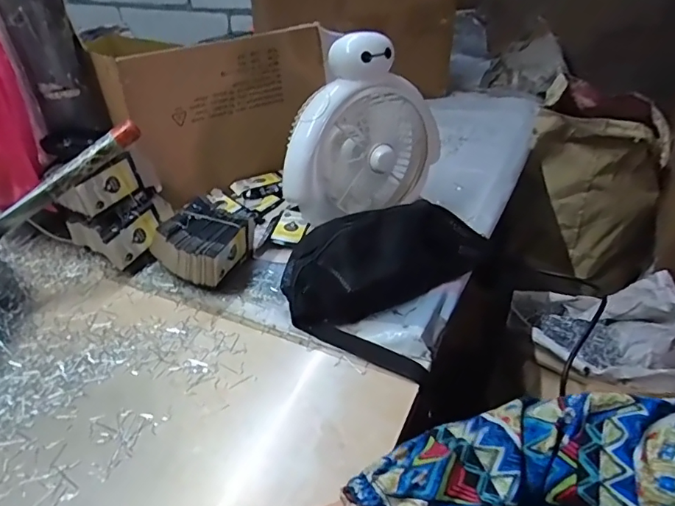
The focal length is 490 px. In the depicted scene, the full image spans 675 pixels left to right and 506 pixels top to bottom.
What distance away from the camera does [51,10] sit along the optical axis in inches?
24.76

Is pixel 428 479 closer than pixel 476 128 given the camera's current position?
Yes

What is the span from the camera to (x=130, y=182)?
66.7 cm

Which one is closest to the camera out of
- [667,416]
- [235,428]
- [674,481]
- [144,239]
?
[674,481]

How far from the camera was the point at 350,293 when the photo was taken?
59.0 cm

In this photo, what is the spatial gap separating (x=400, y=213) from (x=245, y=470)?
339 mm

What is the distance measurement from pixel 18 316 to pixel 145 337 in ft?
0.58

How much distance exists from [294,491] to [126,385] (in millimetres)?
221

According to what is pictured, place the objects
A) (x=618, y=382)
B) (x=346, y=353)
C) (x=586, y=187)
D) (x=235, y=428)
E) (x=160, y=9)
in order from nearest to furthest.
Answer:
(x=235, y=428)
(x=346, y=353)
(x=618, y=382)
(x=586, y=187)
(x=160, y=9)

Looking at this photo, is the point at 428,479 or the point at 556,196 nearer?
the point at 428,479

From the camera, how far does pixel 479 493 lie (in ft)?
1.12

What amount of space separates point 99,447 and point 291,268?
282 mm

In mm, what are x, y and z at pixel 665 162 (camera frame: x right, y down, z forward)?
(651, -180, 1058)

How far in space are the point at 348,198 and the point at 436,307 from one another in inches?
10.40

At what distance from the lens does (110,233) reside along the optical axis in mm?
638

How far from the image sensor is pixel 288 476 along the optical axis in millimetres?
436

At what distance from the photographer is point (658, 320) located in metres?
0.84

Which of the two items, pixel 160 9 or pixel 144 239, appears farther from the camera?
pixel 160 9

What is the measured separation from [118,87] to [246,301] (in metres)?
0.38

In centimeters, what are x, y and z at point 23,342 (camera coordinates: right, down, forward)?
(-38.1, 10.9, 56.0)

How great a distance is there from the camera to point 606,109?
109.3cm

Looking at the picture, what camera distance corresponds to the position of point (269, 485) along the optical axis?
1.406ft

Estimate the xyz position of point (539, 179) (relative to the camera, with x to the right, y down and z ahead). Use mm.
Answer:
(412, -150, 1058)
